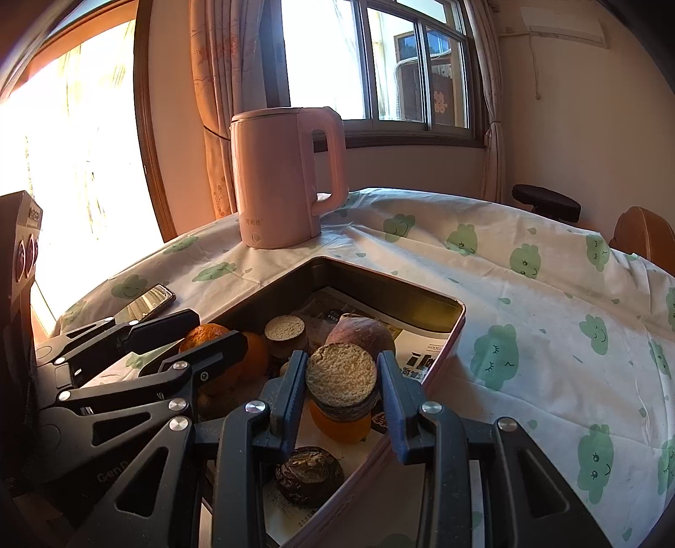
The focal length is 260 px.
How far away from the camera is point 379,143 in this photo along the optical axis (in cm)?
122.8

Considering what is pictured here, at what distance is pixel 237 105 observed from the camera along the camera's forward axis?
69.9cm

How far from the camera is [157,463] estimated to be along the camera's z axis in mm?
47

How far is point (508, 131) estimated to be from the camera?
5.384 ft

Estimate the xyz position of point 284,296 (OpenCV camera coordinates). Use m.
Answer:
(-0.051, 0.006, 0.233)

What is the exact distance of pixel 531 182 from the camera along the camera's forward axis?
5.593 ft

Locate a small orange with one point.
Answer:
[342, 426]

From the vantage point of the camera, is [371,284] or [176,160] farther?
[176,160]

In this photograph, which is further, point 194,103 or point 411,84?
point 411,84

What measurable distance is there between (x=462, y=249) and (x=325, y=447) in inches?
11.05

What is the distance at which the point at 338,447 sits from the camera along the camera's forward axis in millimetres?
136

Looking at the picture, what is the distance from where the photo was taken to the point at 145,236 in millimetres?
838

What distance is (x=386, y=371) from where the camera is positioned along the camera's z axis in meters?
0.101

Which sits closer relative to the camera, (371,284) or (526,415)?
(526,415)

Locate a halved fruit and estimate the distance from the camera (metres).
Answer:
(341, 382), 0.106 metres

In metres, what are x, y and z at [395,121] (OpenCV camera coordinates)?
(0.327, -1.007, 1.278)

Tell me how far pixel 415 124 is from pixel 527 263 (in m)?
1.537

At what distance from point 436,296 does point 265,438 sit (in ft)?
0.519

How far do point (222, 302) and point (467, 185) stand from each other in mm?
2086
